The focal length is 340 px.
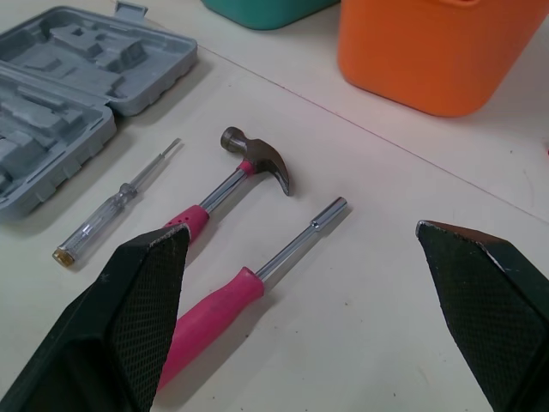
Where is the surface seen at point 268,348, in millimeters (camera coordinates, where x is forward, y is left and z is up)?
(181, 4, -77)

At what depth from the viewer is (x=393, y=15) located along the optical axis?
0.841ft

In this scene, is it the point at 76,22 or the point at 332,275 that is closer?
the point at 332,275

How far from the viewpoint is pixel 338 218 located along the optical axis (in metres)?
0.233

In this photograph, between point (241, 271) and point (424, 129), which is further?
point (424, 129)

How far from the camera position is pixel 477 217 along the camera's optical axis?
237mm

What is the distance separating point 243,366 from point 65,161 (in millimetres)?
195

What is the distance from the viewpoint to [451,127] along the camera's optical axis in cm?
29.8

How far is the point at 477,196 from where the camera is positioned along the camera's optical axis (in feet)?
0.817

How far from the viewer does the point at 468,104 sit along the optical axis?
0.297m

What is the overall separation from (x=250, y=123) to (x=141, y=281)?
24.3 cm

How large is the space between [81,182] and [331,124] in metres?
0.209

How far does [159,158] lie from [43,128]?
0.104m

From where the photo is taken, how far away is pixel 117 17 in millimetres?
375

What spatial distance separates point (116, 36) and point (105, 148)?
18.5 cm

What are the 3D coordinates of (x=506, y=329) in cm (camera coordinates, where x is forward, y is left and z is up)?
(6.4, -4.5, -2.4)

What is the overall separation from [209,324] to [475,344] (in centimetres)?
13.6

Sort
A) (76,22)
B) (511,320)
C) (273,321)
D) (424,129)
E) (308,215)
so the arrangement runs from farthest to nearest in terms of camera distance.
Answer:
(76,22)
(424,129)
(308,215)
(273,321)
(511,320)

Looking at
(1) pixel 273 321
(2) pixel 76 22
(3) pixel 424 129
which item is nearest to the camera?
(1) pixel 273 321

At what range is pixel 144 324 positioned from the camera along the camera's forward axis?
6.8 cm

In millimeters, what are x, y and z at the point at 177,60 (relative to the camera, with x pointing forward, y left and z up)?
(325, 97, 142)

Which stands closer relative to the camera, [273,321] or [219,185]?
[273,321]

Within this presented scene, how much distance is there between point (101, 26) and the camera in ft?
1.242
